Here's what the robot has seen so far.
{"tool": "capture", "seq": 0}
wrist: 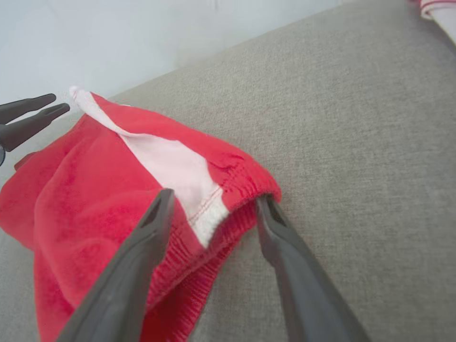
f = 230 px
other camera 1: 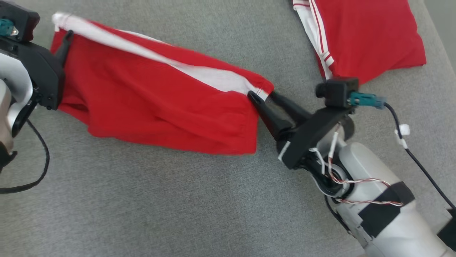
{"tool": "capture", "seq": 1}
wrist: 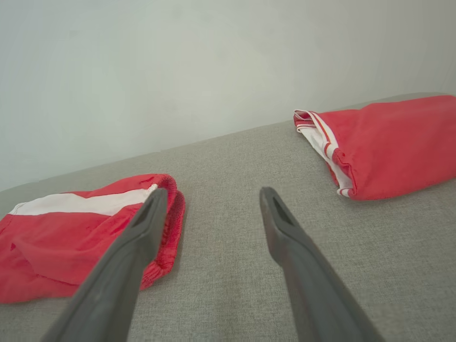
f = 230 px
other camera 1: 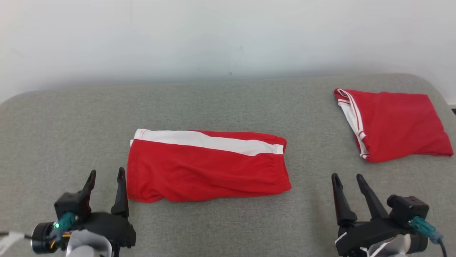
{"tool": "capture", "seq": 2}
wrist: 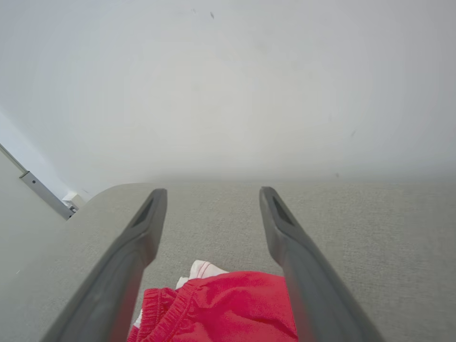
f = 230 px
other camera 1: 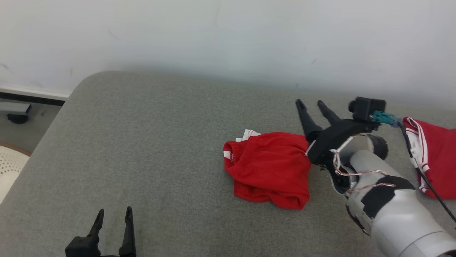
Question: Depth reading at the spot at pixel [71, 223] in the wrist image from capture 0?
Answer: 164 millimetres

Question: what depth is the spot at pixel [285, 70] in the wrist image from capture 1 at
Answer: 532 millimetres

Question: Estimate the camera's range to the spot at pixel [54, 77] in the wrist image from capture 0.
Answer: 534 millimetres

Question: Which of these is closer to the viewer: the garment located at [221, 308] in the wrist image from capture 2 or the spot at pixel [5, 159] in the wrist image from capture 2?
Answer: the garment located at [221, 308] in the wrist image from capture 2

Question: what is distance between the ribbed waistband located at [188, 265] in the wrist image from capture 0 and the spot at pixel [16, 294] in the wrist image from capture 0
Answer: 194 millimetres

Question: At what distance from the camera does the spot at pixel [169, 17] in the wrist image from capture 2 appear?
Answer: 432 millimetres

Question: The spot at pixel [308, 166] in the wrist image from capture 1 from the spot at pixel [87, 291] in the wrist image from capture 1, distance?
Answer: 271 millimetres

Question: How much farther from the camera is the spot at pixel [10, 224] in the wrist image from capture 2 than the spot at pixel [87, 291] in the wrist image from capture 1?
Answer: 824 millimetres

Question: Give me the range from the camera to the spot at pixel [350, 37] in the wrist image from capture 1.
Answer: 496 millimetres

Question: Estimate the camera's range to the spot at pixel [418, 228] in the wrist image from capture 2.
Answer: 236 millimetres

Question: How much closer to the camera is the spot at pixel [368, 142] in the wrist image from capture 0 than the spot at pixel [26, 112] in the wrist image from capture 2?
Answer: 692 millimetres

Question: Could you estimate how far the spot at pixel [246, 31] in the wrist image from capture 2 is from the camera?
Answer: 394 millimetres

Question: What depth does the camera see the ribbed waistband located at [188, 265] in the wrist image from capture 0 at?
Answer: 112 millimetres

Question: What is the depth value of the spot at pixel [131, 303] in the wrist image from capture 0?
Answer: 62 millimetres

